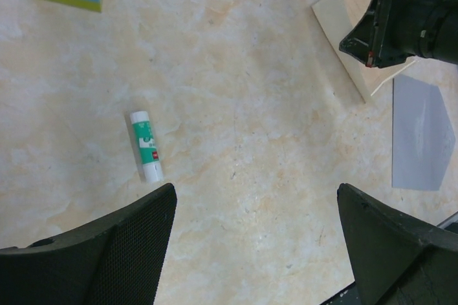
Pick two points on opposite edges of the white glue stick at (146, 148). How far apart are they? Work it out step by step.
True size ≈ 8.2 cm
Opposite edges: (137, 111), (155, 181)
Size in the image = √((155 − 137)² + (181 − 111)²) = 72 px
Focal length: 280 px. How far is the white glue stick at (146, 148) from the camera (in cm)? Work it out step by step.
Distance from the camera = focal length × true size / size in the image = 280 × 8.2 / 72 = 31.9 cm
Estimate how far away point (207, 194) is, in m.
0.359
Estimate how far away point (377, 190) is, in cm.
49.1
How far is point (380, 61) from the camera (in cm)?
34.5
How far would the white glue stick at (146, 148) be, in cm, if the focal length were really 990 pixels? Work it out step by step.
Distance from the camera = focal length × true size / size in the image = 990 × 8.2 / 72 = 112.7 cm
